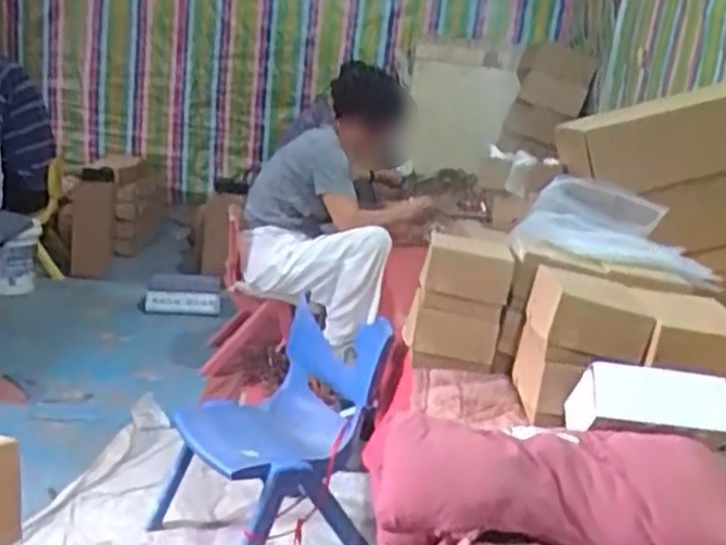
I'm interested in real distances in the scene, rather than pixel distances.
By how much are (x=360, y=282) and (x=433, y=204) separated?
33.9 centimetres

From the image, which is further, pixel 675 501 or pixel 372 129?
pixel 372 129

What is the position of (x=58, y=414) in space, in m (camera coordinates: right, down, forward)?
(-0.736, 0.342, 2.023)

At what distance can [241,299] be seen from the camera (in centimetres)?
239.2

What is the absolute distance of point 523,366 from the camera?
1.19 metres

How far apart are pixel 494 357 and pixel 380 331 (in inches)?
9.89

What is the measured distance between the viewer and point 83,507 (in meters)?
1.62

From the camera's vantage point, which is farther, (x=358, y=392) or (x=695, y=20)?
(x=695, y=20)

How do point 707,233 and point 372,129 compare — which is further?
point 372,129

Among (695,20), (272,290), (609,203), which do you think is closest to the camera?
(609,203)

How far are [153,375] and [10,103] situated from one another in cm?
100.0

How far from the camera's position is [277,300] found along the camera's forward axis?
7.711 feet

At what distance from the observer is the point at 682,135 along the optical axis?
5.440ft

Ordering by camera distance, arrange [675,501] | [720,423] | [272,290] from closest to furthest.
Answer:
1. [675,501]
2. [720,423]
3. [272,290]

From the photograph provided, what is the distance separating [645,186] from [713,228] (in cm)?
15.6

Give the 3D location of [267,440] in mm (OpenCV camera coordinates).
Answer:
(-177, 310, 1554)

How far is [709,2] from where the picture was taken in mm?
2594

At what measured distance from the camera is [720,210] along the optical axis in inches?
65.59

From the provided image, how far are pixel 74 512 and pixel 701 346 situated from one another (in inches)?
46.15

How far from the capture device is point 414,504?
80.7 centimetres

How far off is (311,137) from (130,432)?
94.8 cm

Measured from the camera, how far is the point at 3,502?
1.770 ft

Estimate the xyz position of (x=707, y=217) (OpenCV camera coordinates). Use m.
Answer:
(0.679, -0.108, 1.667)
